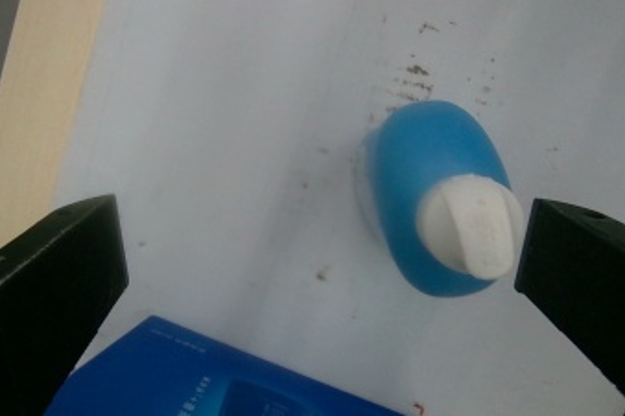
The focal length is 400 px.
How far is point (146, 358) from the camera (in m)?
0.287
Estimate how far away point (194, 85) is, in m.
0.334
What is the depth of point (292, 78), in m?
0.324
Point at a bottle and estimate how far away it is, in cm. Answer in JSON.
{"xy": [441, 208], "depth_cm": 13.3}
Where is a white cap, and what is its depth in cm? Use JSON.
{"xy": [469, 216], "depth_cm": 12.6}
